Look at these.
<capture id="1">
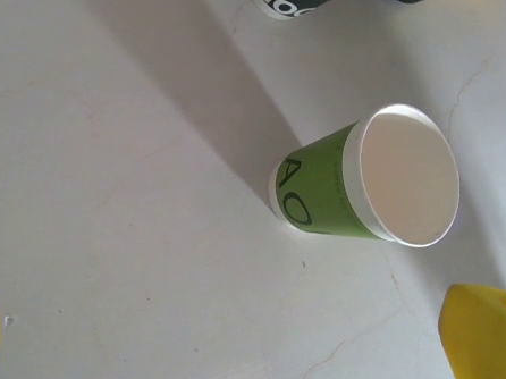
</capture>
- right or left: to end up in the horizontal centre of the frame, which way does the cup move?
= left
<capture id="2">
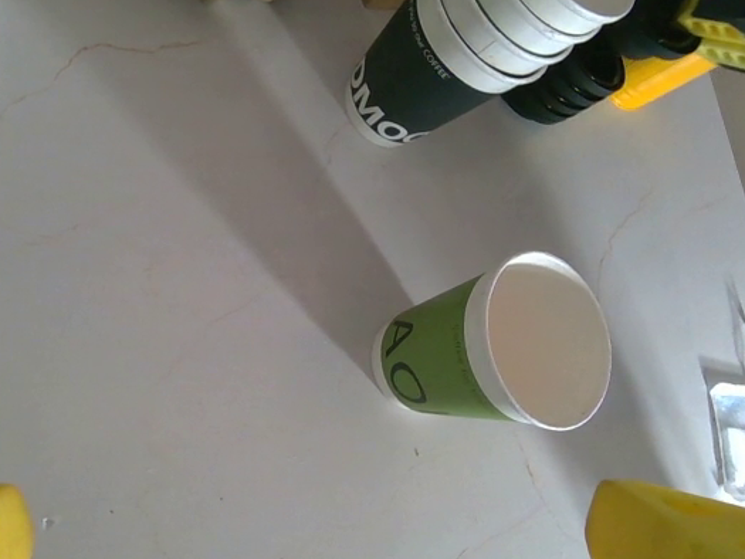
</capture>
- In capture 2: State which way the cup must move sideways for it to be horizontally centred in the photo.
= left
